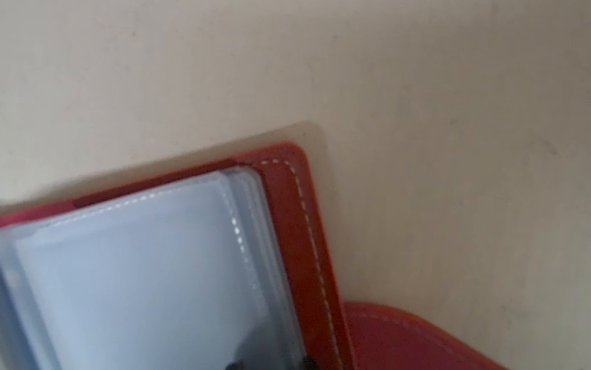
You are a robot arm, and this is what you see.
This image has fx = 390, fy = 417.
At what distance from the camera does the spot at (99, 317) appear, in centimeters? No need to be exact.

Close to 9 centimeters.

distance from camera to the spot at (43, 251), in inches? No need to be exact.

Approximately 4 inches.

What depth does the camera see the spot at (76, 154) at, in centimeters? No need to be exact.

The camera is 9 centimeters from the spot at (76, 154).

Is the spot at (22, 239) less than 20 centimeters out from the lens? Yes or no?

Yes.

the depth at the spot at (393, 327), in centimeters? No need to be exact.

I'd say 10 centimeters.

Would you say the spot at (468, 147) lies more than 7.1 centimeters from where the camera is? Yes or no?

Yes.

